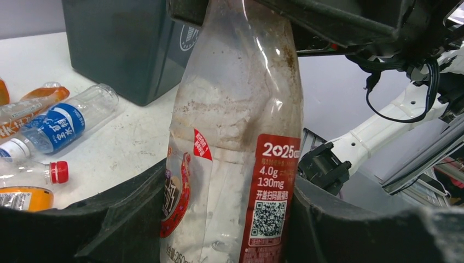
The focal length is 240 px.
The left/right displacement of the red label at (277,148) relative to the tool tip is 2.0 cm to the right.
